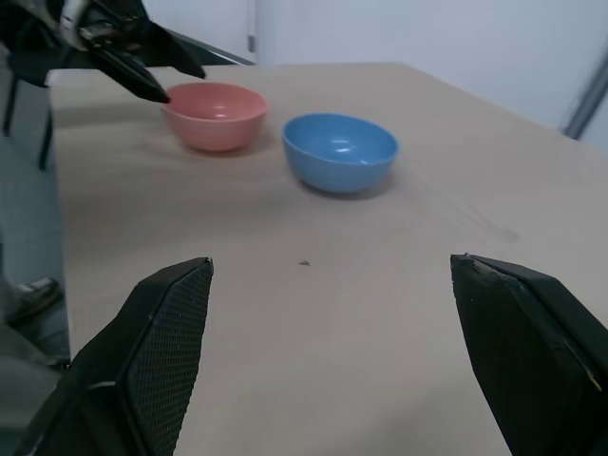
**Question:** Point to a blue bowl, then give the depth in inches.
**Answer:** 340,150, 17.7 in

**Question:** Given 7.9 in, is the spot at pixel 191,362 nearer the camera than that? (Y/N)
**Answer:** Y

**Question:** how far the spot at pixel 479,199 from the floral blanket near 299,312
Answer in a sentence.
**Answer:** I can't answer that: there isn't a floral blanket in the photo.

**Question:** Are the camera and the spot at pixel 482,217 more than 7.8 in apart? (Y/N)
**Answer:** Y

